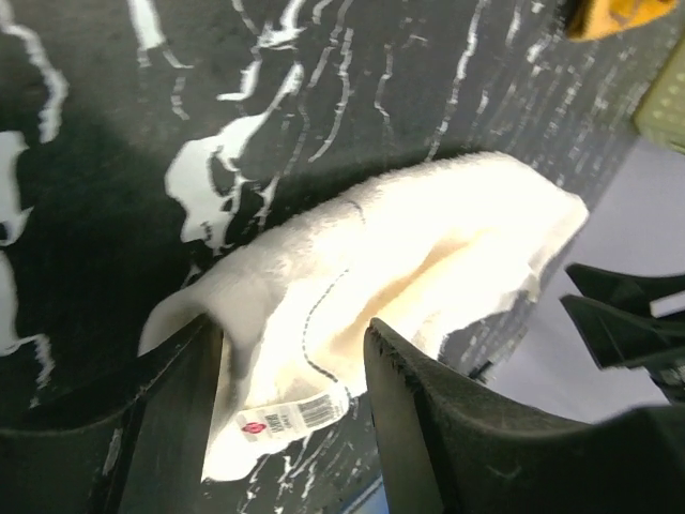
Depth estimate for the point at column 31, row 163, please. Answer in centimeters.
8.2 cm
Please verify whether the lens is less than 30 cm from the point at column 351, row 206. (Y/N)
Y
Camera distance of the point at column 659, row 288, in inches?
20.8 in
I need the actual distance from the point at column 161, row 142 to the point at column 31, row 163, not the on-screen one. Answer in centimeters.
2.8 cm
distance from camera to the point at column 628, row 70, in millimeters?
452 mm
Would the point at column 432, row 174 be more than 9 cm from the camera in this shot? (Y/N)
Y
